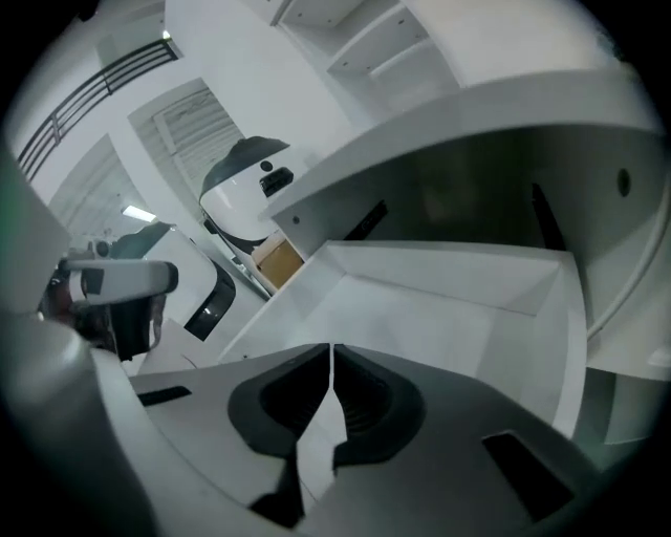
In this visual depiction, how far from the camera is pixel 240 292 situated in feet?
2.144

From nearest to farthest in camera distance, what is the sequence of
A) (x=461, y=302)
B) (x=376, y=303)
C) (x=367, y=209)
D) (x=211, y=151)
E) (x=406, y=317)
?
(x=461, y=302), (x=406, y=317), (x=376, y=303), (x=367, y=209), (x=211, y=151)

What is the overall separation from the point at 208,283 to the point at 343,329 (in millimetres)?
617

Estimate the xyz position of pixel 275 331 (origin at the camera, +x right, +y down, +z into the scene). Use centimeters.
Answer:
(-10.6, 11.7, 25.8)

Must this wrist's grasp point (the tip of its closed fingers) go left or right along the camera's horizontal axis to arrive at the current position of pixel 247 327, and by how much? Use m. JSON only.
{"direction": "left", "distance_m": 0.137}

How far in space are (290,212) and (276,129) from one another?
101.6 cm

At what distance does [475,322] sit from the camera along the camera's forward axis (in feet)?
0.421

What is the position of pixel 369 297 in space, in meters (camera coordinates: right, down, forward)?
(0.055, 0.051, 0.246)

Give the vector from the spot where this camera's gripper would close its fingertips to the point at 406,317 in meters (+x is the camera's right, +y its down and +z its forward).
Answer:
(0.097, 0.012, 0.079)

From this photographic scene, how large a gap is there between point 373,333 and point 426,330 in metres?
0.067

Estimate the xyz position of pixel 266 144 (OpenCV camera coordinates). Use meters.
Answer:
(-0.307, -0.545, 0.573)

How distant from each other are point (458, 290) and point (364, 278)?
0.527ft

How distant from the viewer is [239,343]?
0.732ft

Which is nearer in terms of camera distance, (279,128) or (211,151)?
(279,128)

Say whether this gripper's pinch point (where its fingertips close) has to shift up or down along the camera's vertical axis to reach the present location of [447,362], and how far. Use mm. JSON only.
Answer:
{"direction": "down", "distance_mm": 42}

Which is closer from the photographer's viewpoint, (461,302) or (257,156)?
(461,302)

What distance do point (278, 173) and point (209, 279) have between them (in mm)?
536

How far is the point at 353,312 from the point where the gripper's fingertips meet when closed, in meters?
0.143

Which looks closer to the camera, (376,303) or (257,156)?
(376,303)

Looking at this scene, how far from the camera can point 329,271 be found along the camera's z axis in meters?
0.312

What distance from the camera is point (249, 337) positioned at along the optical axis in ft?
0.761

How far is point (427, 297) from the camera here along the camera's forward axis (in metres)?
0.186

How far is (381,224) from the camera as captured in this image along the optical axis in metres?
0.412

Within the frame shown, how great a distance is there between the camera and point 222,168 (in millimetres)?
503

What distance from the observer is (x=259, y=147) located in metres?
0.552

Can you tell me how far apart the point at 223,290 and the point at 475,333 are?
77.5cm

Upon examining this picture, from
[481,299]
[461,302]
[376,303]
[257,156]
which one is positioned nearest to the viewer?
[481,299]
